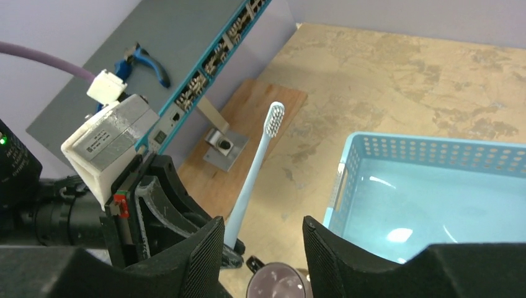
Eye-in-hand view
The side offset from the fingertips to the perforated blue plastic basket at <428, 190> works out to 27.8 cm right.
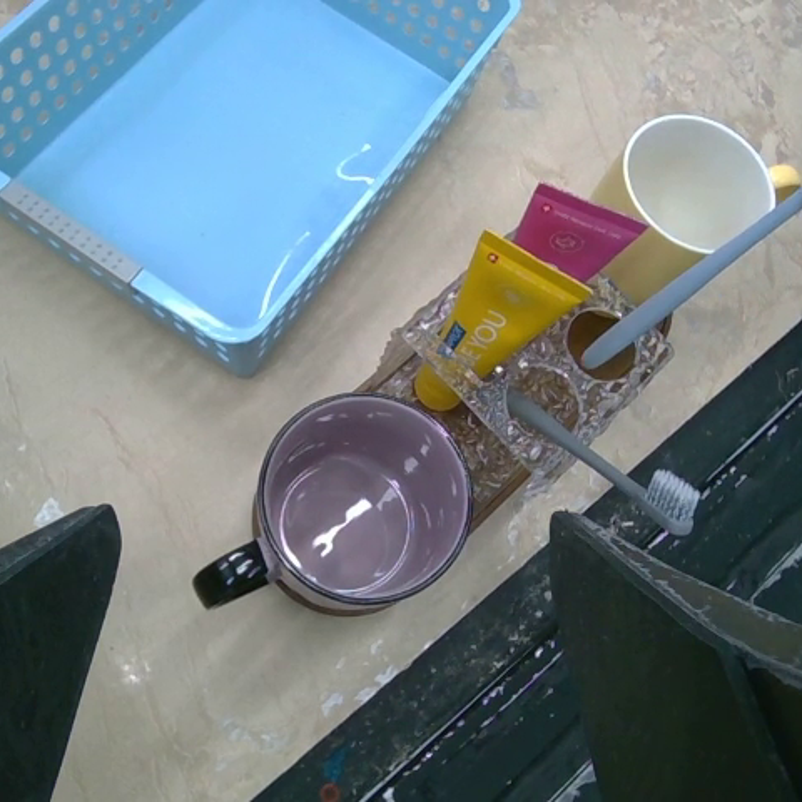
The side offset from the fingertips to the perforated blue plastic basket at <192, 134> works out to 10.6 cm left.
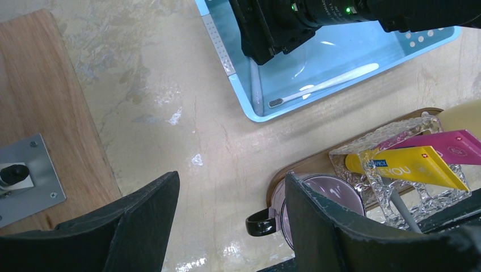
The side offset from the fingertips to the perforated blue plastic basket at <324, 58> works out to 13.3 cm right.
